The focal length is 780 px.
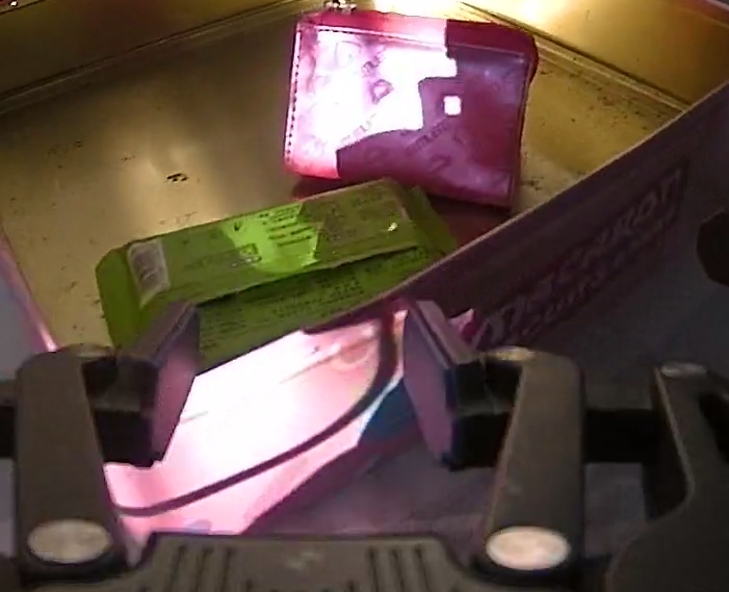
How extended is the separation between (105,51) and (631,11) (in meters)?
0.296

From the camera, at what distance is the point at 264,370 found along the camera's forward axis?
17.6 centimetres

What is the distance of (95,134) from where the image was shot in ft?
1.240

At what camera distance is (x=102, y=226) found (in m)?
0.322

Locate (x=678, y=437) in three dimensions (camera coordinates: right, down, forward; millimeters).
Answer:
(36, 17, 84)

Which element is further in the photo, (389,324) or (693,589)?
(389,324)

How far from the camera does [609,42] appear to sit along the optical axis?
1.235 ft

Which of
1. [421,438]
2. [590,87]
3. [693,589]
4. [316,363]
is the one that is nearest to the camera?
[693,589]

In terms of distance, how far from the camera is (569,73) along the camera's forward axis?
399 mm

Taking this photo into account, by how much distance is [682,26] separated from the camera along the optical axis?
0.330 m

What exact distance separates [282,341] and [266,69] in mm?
288

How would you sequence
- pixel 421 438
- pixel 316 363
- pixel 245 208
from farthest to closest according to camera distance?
pixel 245 208 → pixel 421 438 → pixel 316 363

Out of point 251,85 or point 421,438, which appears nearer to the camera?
point 421,438

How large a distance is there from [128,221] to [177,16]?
0.577 ft

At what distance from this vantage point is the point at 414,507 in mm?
223

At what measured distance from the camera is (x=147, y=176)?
0.350m

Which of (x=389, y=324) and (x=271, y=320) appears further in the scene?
(x=271, y=320)

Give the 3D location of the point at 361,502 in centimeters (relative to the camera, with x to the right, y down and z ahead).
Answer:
(0.0, 6.1, 22.5)

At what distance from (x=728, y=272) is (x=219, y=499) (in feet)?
0.450

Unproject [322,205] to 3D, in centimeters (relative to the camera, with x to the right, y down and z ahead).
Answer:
(-1.5, -3.3, 28.0)

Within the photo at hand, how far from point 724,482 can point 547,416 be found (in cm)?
2.4

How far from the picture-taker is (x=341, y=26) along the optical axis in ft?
0.980

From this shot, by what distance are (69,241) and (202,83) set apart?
0.471 ft
